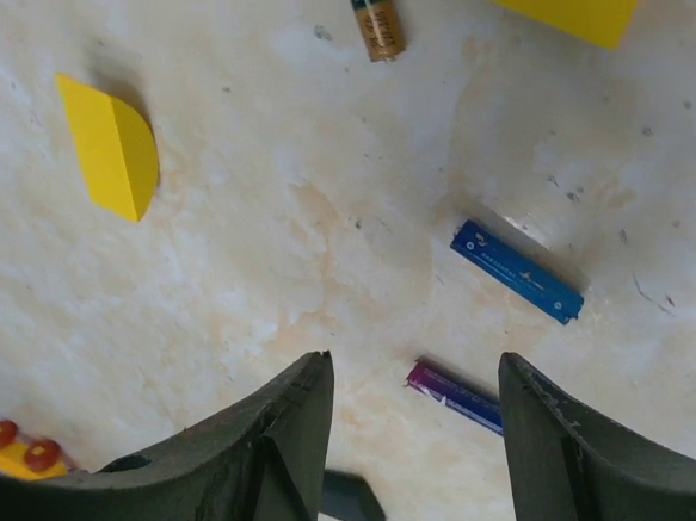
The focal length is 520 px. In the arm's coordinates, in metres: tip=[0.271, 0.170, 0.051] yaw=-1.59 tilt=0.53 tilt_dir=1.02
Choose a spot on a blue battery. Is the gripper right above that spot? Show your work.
Blue battery: pixel (476, 245)
Going straight down, the gripper lands at: (462, 295)
Error right in the picture ≈ 0.007 m
Error up in the picture ≈ 0.026 m
Picture right, in the arm's axes = (cos(yaw), sin(yaw)) = (cos(-1.59), sin(-1.59)) = (-0.019, -1.000)
Picture up, in the arm's axes = (-sin(yaw), cos(yaw)) = (1.000, -0.019)
Move = error right × picture right + error up × picture up = 0.007 × (-0.019, -1.000) + 0.026 × (1.000, -0.019) = (0.026, -0.007) m
Goal = tip + move = (0.271, 0.170) + (0.026, -0.007) = (0.297, 0.163) m
Distance to move = √(0.026² + (-0.007)²) = 0.027 m
Lined up (within 0.02 m)? 0.027 ≥ 0.02, so no
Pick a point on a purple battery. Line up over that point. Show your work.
Purple battery: pixel (431, 380)
Going straight down, the gripper lands at: (462, 295)
Error right in the picture ≈ -0.008 m
Error up in the picture ≈ -0.039 m
Picture right, in the arm's axes = (cos(yaw), sin(yaw)) = (cos(-1.59), sin(-1.59)) = (-0.019, -1.000)
Picture up, in the arm's axes = (-sin(yaw), cos(yaw)) = (1.000, -0.019)
Move = error right × picture right + error up × picture up = -0.008 × (-0.019, -1.000) + (-0.039) × (1.000, -0.019) = (-0.039, 0.009) m
Goal = tip + move = (0.271, 0.170) + (-0.039, 0.009) = (0.232, 0.179) m
Distance to move = √((-0.039)² + 0.009²) = 0.040 m
Lined up to begin with (within 0.02 m)? 0.040 ≥ 0.02, so no
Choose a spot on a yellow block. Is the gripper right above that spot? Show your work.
Yellow block: pixel (115, 142)
Going straight down, the gripper lands at: (462, 295)
Error right in the picture ≈ -0.127 m
Error up in the picture ≈ 0.040 m
Picture right, in the arm's axes = (cos(yaw), sin(yaw)) = (cos(-1.59), sin(-1.59)) = (-0.019, -1.000)
Picture up, in the arm's axes = (-sin(yaw), cos(yaw)) = (1.000, -0.019)
Move = error right × picture right + error up × picture up = -0.127 × (-0.019, -1.000) + 0.040 × (1.000, -0.019) = (0.042, 0.126) m
Goal = tip + move = (0.271, 0.170) + (0.042, 0.126) = (0.313, 0.296) m
Distance to move = √(0.042² + 0.126²) = 0.133 m
Lined up (within 0.02 m)? 0.133 ≥ 0.02, so no
